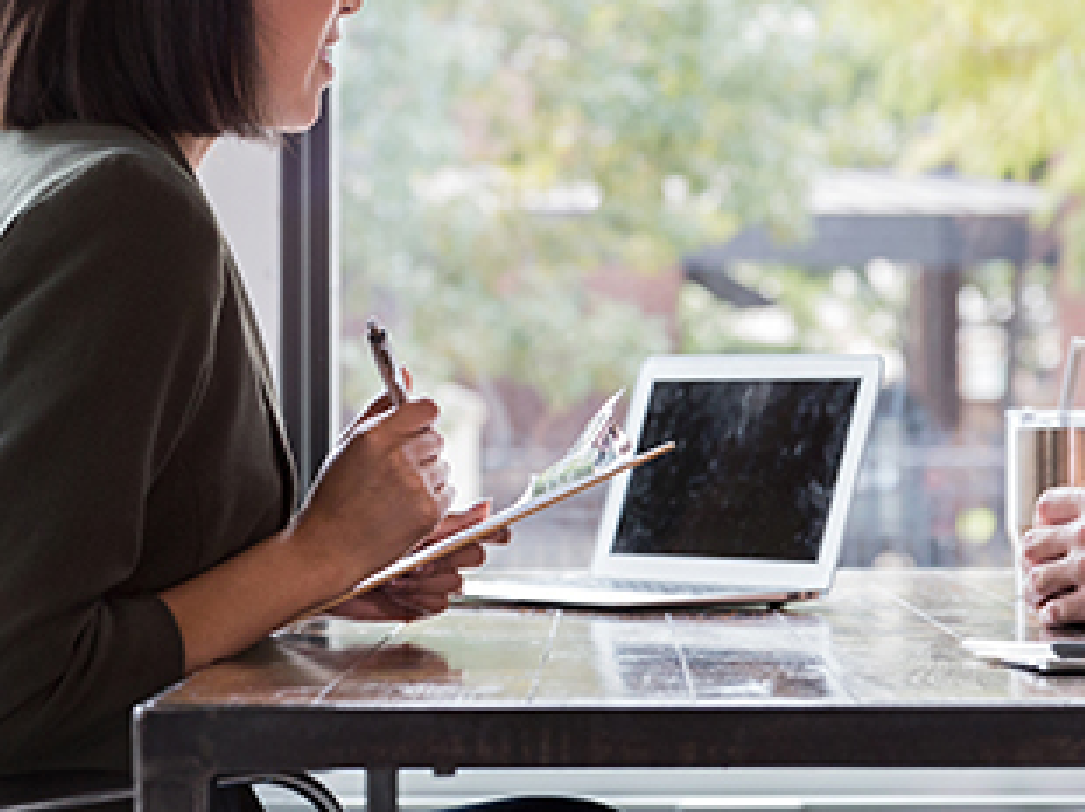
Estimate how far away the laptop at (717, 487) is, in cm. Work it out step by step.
Edges: (469, 580), (833, 578)
Actual span ≈ 32.9 cm
Span in the image = √((833 - 469)² + (580 - 578)²) = 364 px
Focal length ≈ 2300 px
Distance = focal length · actual span / span in the image = 2300 · 32.9 / 364 = 207.9 cm
